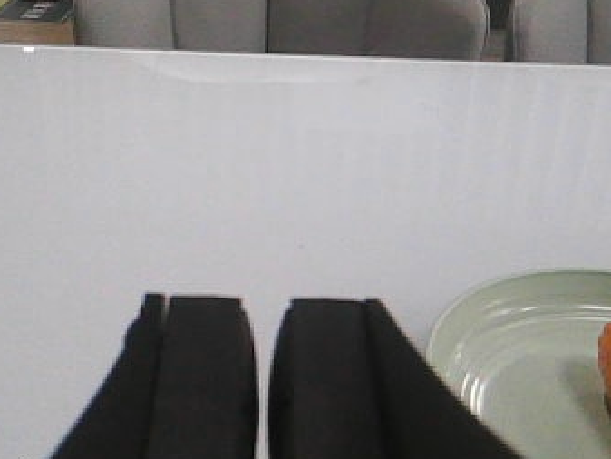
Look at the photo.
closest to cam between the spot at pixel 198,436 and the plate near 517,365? The spot at pixel 198,436
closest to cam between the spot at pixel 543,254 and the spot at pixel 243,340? The spot at pixel 243,340
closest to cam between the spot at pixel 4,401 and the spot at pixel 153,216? The spot at pixel 4,401
